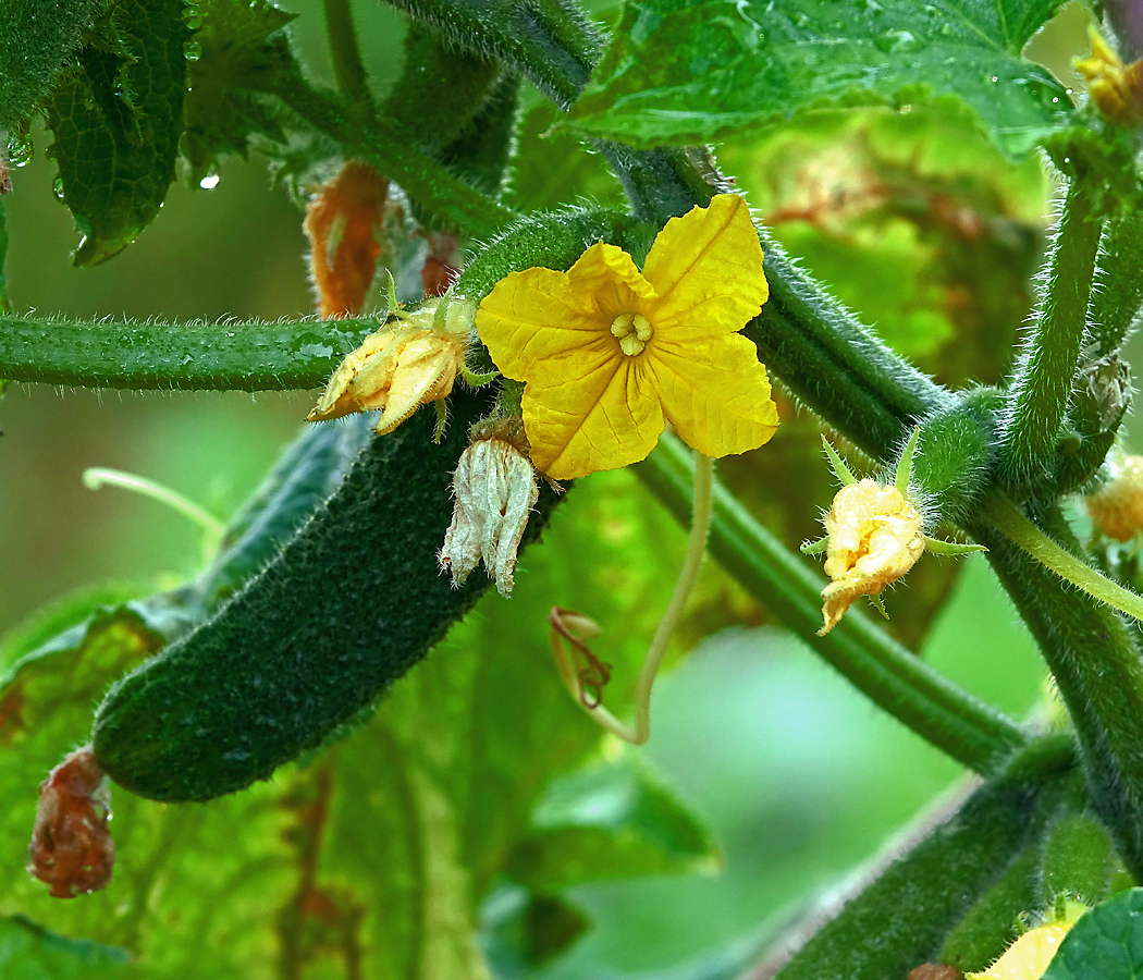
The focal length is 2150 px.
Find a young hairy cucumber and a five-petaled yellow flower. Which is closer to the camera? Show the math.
Young hairy cucumber: at (305, 628), depth ≈ 36.9 cm
Five-petaled yellow flower: at (639, 345), depth ≈ 31.5 cm
Compare the depths: 31.5 < 36.9
Closer: five-petaled yellow flower
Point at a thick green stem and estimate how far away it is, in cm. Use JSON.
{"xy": [850, 636], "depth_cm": 41.9}
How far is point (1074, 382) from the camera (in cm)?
34.1
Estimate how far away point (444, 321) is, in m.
0.32
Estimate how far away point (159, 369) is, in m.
0.33
